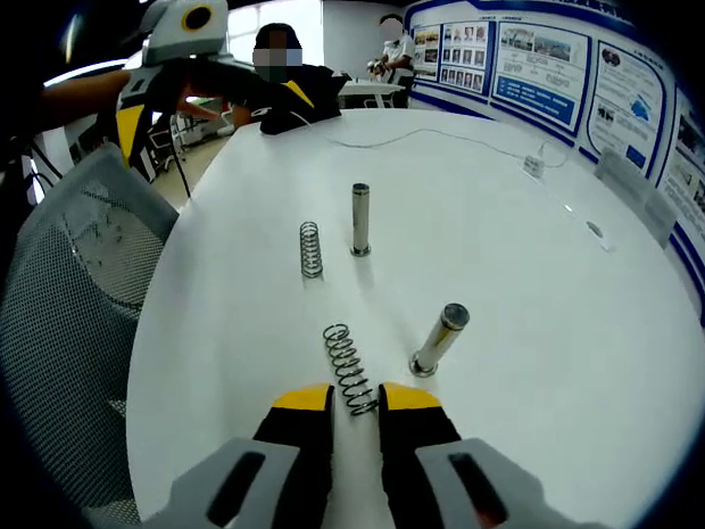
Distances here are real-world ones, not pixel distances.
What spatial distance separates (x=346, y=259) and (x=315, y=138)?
1.132 ft

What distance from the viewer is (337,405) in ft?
0.371

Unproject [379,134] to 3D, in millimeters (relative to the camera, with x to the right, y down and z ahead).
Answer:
(52, -259, 428)

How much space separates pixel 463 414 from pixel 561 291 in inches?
6.03

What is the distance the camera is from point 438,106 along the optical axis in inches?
115.43

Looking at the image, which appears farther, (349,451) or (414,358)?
(414,358)

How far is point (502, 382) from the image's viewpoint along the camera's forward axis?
114 mm

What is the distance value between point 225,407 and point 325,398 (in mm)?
70

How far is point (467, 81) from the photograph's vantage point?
2.121 meters

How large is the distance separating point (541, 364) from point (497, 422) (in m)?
0.057

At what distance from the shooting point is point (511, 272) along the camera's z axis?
17.6cm

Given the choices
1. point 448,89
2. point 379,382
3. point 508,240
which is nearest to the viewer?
point 379,382

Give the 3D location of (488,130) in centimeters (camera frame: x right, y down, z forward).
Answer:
(41.7, -42.2, 57.3)

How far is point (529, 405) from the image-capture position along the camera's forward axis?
0.327 ft

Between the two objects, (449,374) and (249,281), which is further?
(249,281)

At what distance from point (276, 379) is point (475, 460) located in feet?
0.371

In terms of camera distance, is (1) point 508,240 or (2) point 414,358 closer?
(2) point 414,358

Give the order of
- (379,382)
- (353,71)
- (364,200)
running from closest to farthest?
(379,382) → (364,200) → (353,71)

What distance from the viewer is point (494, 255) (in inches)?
7.49

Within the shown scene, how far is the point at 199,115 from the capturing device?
0.627 feet

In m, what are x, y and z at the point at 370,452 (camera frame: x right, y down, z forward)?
(0.008, 0.095, 0.094)

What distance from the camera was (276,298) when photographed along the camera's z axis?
16.3 centimetres

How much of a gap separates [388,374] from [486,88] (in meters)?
3.173
